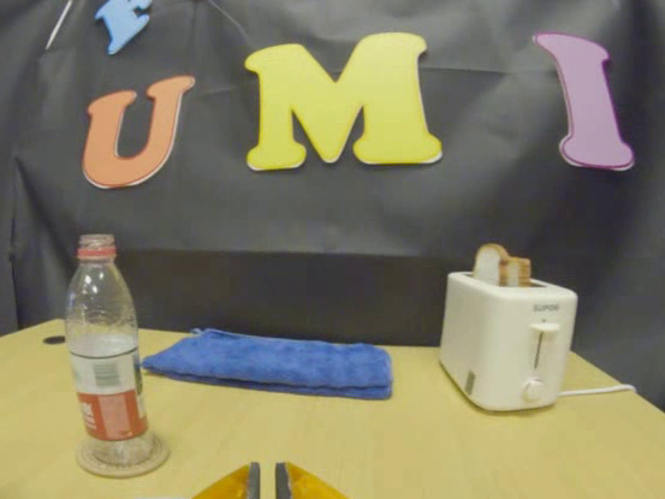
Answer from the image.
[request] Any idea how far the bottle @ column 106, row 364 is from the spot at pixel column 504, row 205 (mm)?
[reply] 654 mm.
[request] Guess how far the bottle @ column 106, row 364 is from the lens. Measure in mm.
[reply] 248 mm.
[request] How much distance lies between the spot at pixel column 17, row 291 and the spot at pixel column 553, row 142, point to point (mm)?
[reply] 1361 mm.
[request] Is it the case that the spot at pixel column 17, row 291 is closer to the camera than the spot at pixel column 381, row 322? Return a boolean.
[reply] False
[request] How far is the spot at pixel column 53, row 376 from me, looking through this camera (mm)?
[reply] 443 mm.
